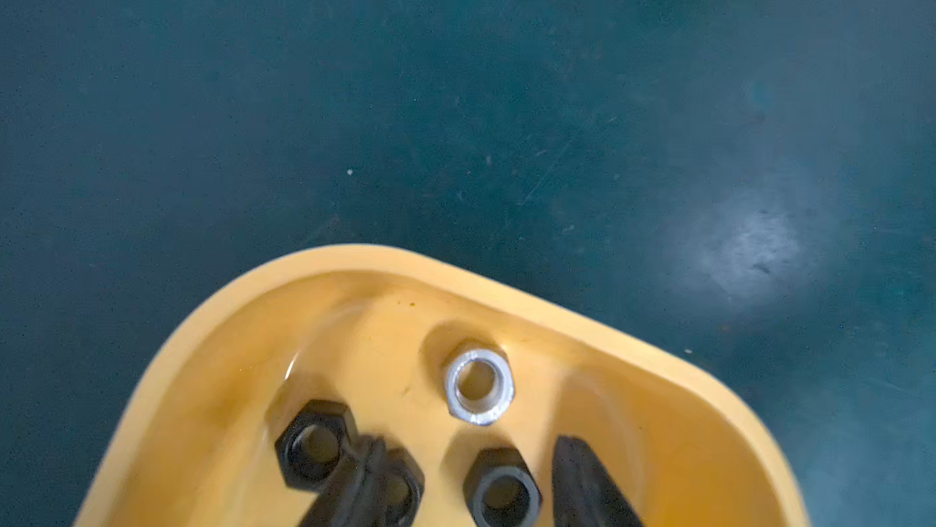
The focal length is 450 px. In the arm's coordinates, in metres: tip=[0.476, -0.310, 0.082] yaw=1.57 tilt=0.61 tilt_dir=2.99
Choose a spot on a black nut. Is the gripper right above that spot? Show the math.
Black nut: pixel (502, 493)
Spot straight below the gripper: (454, 394)
Error right in the picture ≈ 0.018 m
Error up in the picture ≈ -0.033 m
Picture right, in the arm's axes = (cos(yaw), sin(yaw)) = (cos(1.57), sin(1.57)) = (0.001, 1.000)
Picture up, in the arm's axes = (-sin(yaw), cos(yaw)) = (-1.000, 0.001)
Move = error right × picture right + error up × picture up = 0.018 × (0.001, 1.000) + (-0.033) × (-1.000, 0.001) = (0.033, 0.018) m
Target = tip + move = (0.476, -0.310) + (0.033, 0.018) = (0.509, -0.292) m
Length of the move = √(0.033² + 0.018²) = 0.038 m
Lined up (within 0.02 m)? 0.038 ≥ 0.02, so no
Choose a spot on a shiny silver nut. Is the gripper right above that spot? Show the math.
Shiny silver nut: pixel (480, 377)
Spot straight below the gripper: (454, 394)
Error right in the picture ≈ 0.010 m
Error up in the picture ≈ 0.003 m
Picture right, in the arm's axes = (cos(yaw), sin(yaw)) = (cos(1.57), sin(1.57)) = (0.001, 1.000)
Picture up, in the arm's axes = (-sin(yaw), cos(yaw)) = (-1.000, 0.001)
Move = error right × picture right + error up × picture up = 0.010 × (0.001, 1.000) + 0.003 × (-1.000, 0.001) = (-0.003, 0.010) m
Target = tip + move = (0.476, -0.310) + (-0.003, 0.010) = (0.473, -0.300) m
Length of the move = √((-0.003)² + 0.010²) = 0.010 m
Lined up (within 0.02 m)? 0.010 < 0.02, so yes
